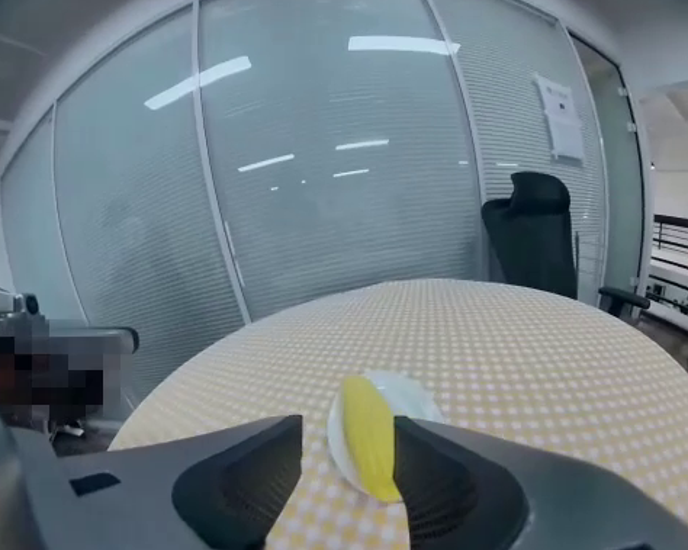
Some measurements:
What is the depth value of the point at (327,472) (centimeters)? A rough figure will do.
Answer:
16 cm
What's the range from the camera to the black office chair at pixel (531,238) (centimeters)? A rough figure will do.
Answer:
73 cm
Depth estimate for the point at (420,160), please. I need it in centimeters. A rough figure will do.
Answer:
82 cm
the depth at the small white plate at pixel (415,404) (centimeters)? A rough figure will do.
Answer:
22 cm
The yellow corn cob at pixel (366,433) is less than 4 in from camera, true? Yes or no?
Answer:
no
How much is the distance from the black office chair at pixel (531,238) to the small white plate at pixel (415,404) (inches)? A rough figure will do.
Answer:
35 in
